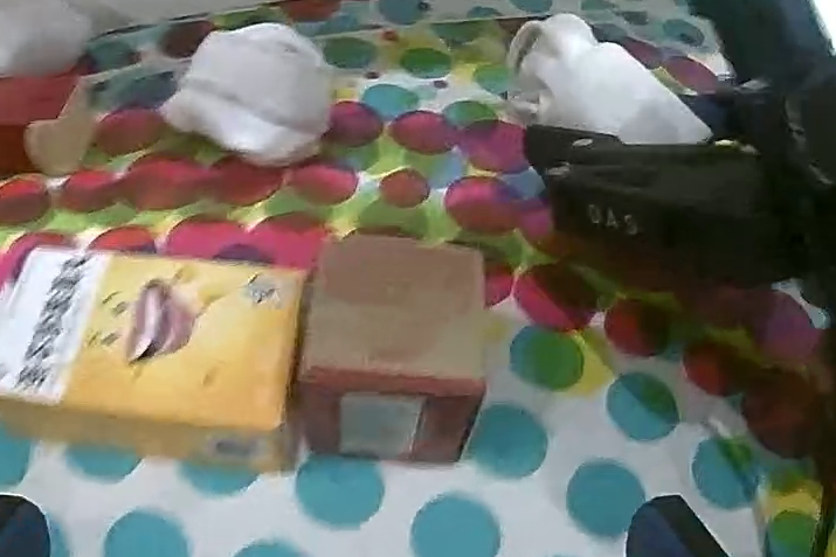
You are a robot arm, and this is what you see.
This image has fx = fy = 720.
If the image is split into two equal columns numbered 0 and 1 from the left, which holds the white sock roll, column 0 or column 1?
column 0
Would rotating the camera to the left push the white sock roll further from the centre of view?
no
